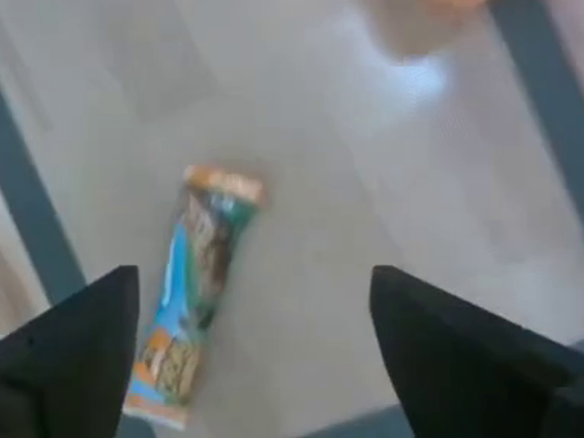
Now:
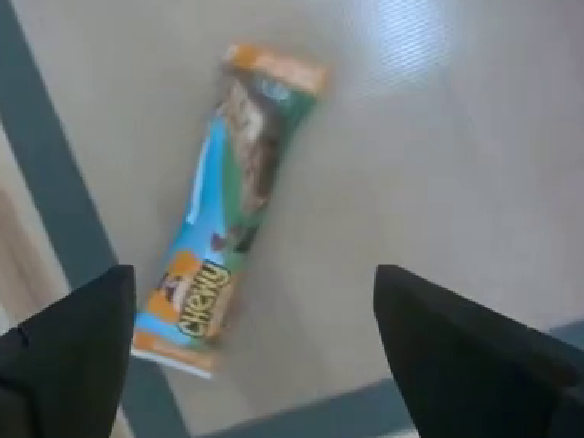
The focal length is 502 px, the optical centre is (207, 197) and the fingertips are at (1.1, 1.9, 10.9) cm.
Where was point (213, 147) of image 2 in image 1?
[177, 247]
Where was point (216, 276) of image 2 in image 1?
[183, 349]
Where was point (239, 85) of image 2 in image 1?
[194, 200]
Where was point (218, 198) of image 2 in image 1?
[182, 287]
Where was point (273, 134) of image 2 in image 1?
[223, 237]
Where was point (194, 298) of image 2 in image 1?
[168, 366]
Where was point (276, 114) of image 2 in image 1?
[224, 222]
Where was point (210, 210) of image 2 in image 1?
[177, 296]
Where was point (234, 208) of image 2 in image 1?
[195, 295]
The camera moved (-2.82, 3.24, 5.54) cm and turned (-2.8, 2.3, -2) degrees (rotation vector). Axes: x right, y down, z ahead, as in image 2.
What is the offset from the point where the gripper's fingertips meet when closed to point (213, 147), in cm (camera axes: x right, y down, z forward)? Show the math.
Same point in image 1: (177, 247)
Lens distortion: small
Without the rotation = (177, 247) rotated by (2.8, -2.3, 2) degrees = (156, 221)
Parallax in y = 221 - 147 = 74 px
Pixels from centre = 221 - 197 = 24 px
Depth = (focal length · move down - pixels from centre · move ahead) / parallax = (502 · 3.24 - 24 · 5.54) / 74 = (1626.48 - 132.96) / 74 = 1493.52 / 74 = 20.2 cm
Right of the camera = (x - centre x) · depth / focal length = (213 - 207) · 20.2 / 502 = 0.2 cm
Down from the camera = (y - centre y) · depth / focal length = (147 - 197) · 20.2 / 502 = -2.0 cm
Offset = (right, down, depth) - fingertips = (0.2, -2.0, 20.2) - (1.1, 1.9, 10.9) = (-0.9, -3.9, 9.3) cm
Between the fingers? no
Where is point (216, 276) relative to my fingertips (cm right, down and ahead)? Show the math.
Same point in image 1: (183, 349)
Lens distortion: small
Without the rotation = (183, 349) rotated by (2.8, -2.3, 2) degrees = (158, 322)
Parallax in x = 158 - 216 = -58 px
Pixels from centre = 158 - 207 = -49 px
Depth = (focal length · move right - pixels from centre · move ahead) / parallax = (502 · (-2.82) - (-49) · 5.54) / (-58) = (-1415.64 - (-271.46)) / (-58) = -1144.18 / (-58) = 19.7 cm
Right of the camera = (x - centre x) · depth / focal length = (216 - 207) · 19.7 / 502 = 0.4 cm
Down from the camera = (y - centre y) · depth / focal length = (276 - 197) · 19.7 / 502 = 3.1 cm
Offset = (right, down, depth) - fingertips = (0.4, 3.1, 19.7) - (1.1, 1.9, 10.9) = (-0.7, 1.2, 8.8) cm
Between the fingers? no
